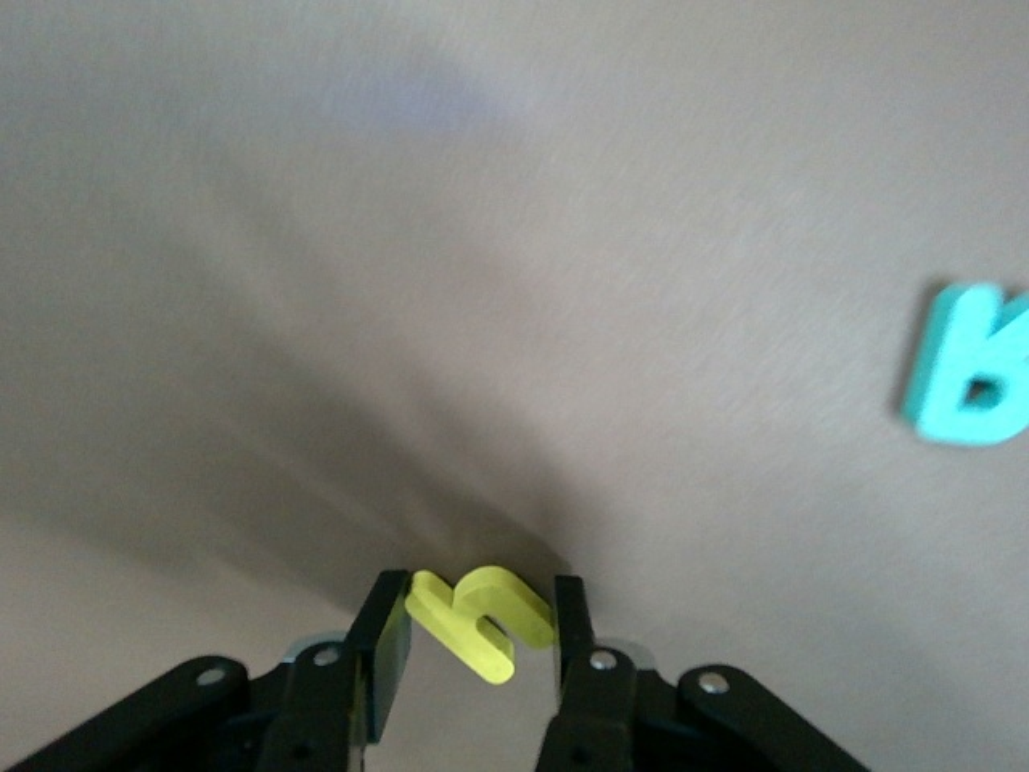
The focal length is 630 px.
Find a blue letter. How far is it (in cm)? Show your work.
Position in the image: (970, 381)
Endpoints: (966, 285), (966, 443)
Size in pixels = 443 − 285 = 158 px
Actual size ≈ 3.6 cm
Depth = focal length × actual size ÷ size in pixels = 630 × 3.6 ÷ 158 = 14.4 cm
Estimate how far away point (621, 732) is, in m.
0.090
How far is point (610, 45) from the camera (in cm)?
12.7
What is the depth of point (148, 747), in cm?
9.2
